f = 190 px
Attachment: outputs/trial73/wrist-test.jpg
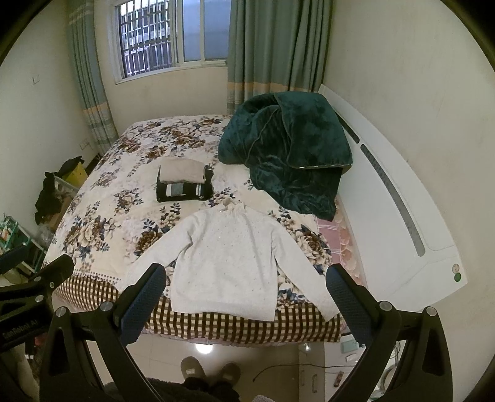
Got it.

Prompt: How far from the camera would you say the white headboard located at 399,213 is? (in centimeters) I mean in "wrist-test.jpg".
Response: It's roughly 59.8 centimeters from the lens.

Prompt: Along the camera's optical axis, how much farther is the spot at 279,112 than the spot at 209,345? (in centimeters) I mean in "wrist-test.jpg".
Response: 21.3 centimeters farther.

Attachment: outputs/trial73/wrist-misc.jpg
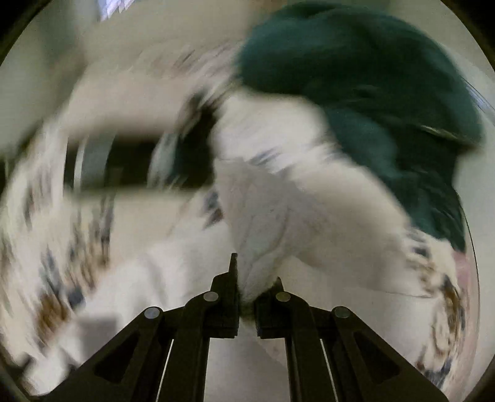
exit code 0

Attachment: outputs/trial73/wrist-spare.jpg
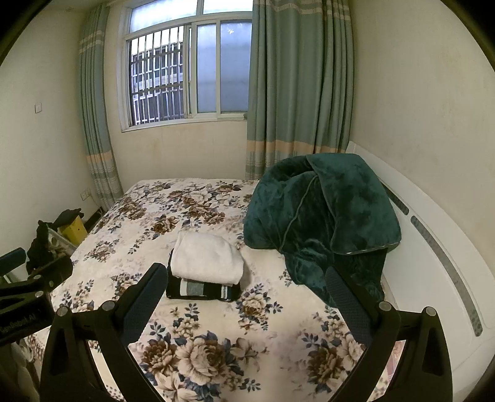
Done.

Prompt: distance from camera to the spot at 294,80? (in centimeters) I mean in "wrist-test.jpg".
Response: Its depth is about 140.6 centimeters.

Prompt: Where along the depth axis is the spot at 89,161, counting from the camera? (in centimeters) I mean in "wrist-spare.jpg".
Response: 160.3 centimeters.

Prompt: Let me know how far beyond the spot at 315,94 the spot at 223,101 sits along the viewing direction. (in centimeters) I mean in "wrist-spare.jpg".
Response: It's 34.2 centimeters deeper.

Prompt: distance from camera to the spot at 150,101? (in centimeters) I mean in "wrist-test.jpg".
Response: The camera is 160.0 centimeters from the spot at 150,101.

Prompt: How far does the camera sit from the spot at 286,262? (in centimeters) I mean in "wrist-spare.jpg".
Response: Maybe 95.5 centimeters.

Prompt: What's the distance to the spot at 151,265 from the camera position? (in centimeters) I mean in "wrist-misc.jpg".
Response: Somewhere near 16.0 centimeters.

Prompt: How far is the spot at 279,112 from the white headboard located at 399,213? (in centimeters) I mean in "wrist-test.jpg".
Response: 90.1 centimeters

